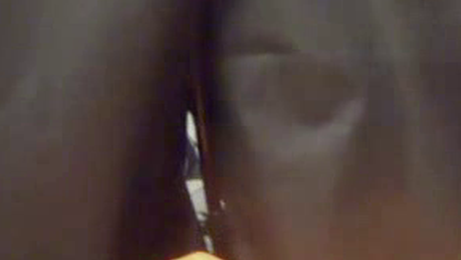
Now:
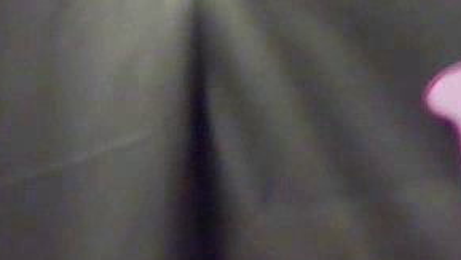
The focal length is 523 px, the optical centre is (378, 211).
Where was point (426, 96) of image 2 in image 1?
out of view
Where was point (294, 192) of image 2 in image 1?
out of view
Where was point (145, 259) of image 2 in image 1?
out of view
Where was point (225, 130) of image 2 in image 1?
out of view
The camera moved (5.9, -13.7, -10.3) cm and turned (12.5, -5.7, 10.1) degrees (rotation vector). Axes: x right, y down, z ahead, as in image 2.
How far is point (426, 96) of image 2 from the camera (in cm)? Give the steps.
In image 1: out of view, so can't triangulate
Depth by eye ≈ 52.2 cm
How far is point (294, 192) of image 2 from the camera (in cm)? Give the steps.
In image 1: out of view, so can't triangulate
Depth by eye ≈ 55.8 cm
